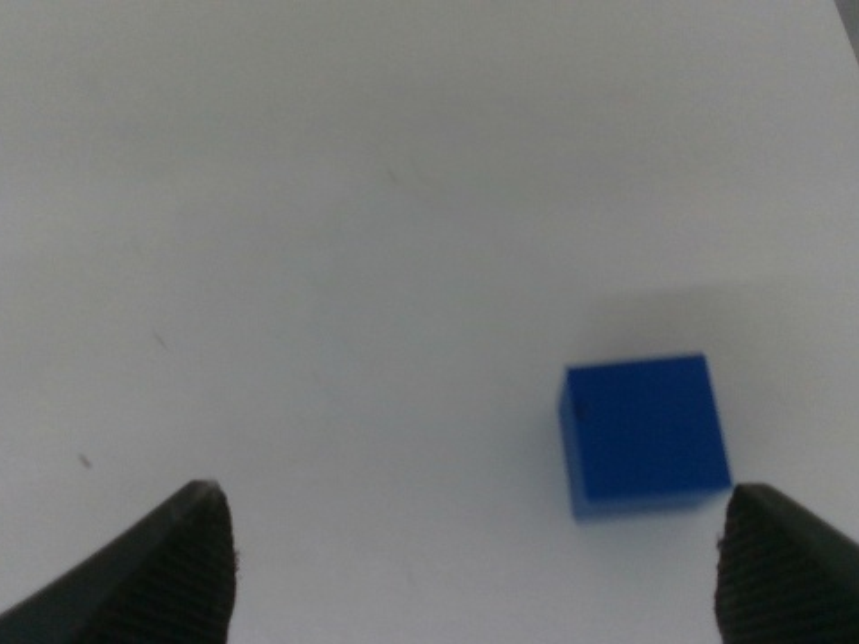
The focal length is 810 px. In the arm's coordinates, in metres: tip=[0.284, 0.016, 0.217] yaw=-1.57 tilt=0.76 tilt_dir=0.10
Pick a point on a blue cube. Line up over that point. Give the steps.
Blue cube: at (643, 435)
Where the gripper would land: (500, 620)
Gap right in the picture ≈ 0.052 m
Gap up in the picture ≈ 0.059 m
Picture right, in the arm's axes = (cos(yaw), sin(yaw)) = (cos(-1.57), sin(-1.57)) = (0.001, -1.000)
Picture up, in the arm's axes = (-sin(yaw), cos(yaw)) = (1.000, 0.001)
Move = gap right × picture right + gap up × picture up = 0.052 × (0.001, -1.000) + 0.059 × (1.000, 0.001) = (0.059, -0.052) m
Target = tip + move = (0.284, 0.016) + (0.059, -0.052) = (0.343, -0.036) m
Length of the move = √(0.059² + (-0.052)²) = 0.079 m
Lined up to begin with (within 0.02 m)? 0.079 ≥ 0.02, so no
